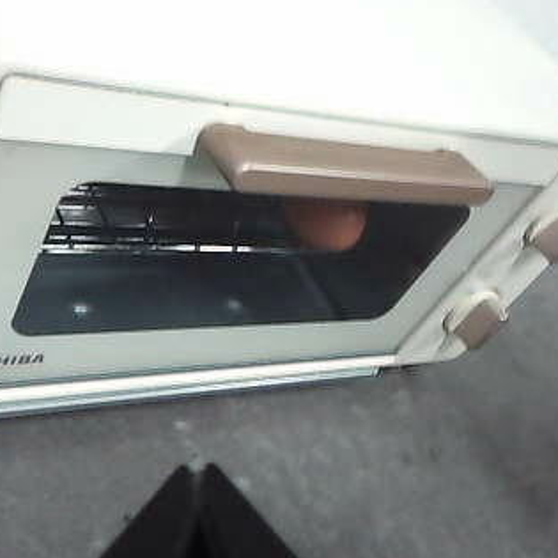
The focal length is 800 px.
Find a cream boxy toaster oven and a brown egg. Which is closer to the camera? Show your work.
Cream boxy toaster oven: pixel (176, 133), depth ≈ 27.8 cm
Brown egg: pixel (330, 225), depth ≈ 37.4 cm
Depths: 27.8 < 37.4
Answer: cream boxy toaster oven
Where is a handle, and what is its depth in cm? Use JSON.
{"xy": [263, 163], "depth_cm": 27.5}
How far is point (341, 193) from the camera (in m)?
0.302
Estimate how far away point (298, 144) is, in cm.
29.6
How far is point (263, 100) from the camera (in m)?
0.283
